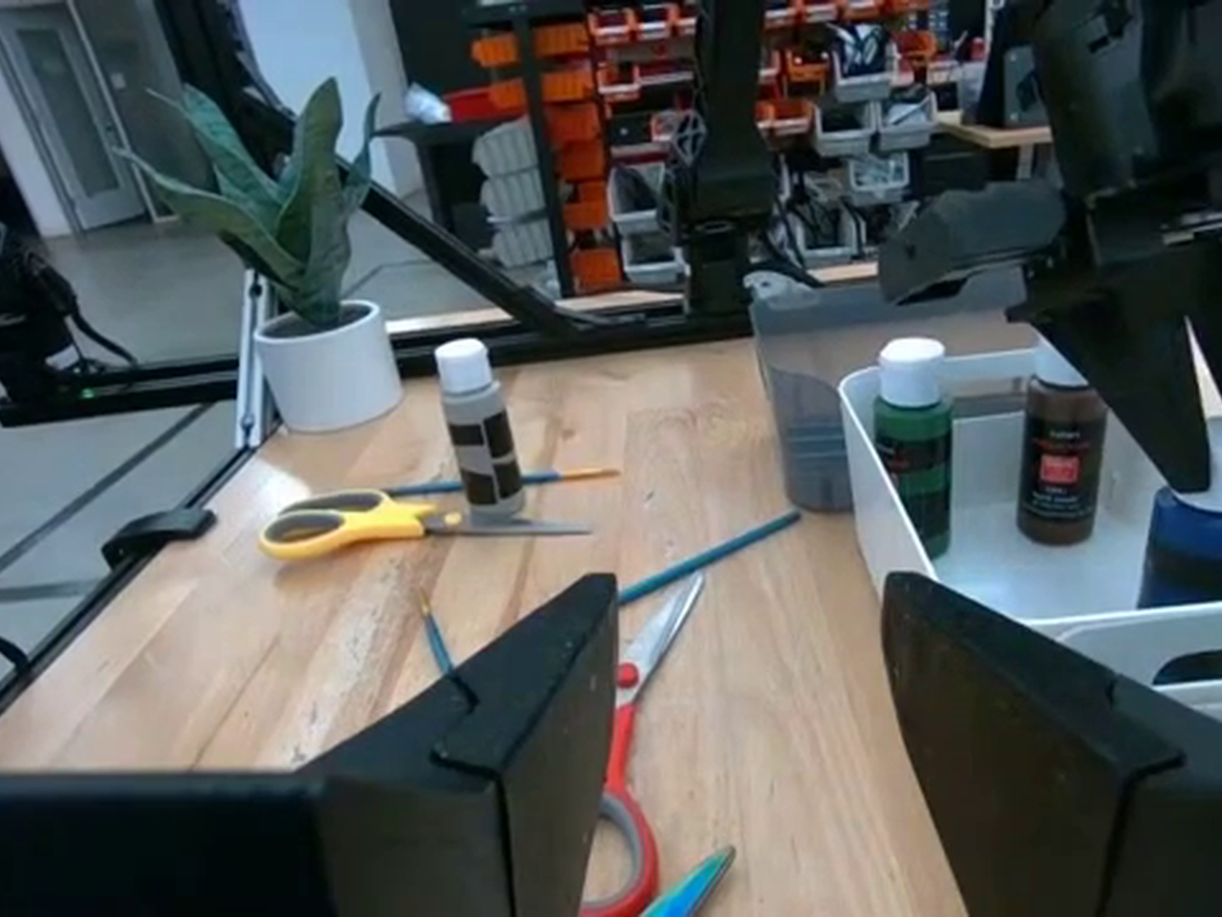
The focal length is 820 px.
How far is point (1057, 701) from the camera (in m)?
0.07
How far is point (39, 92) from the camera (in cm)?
469.1
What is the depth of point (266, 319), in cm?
63.3
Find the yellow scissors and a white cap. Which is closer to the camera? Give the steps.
Yellow scissors: pixel (350, 518), depth ≈ 46.5 cm
White cap: pixel (910, 357), depth ≈ 34.8 cm
Depths: 34.8 < 46.5
Closer to the camera: white cap
